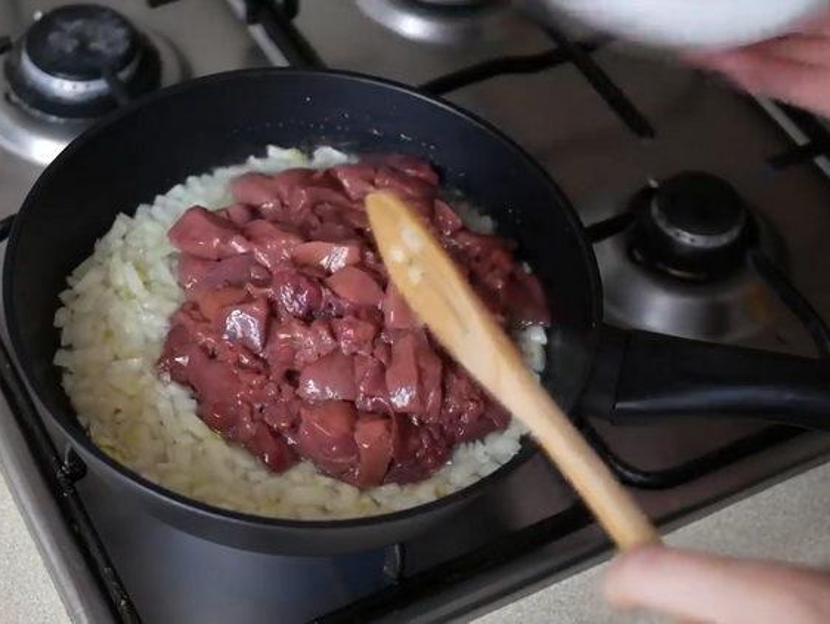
The estimated width of the frying pan rim is 25.5 cm.
The true width of the gas burner located at 688,262 is 9.1 cm.
The burner cap located at 691,226 has a width of 5.4 cm.
The straight-line distance between the gas burner located at 688,262 and the frying pan rim located at 242,516 is 30.5 cm.
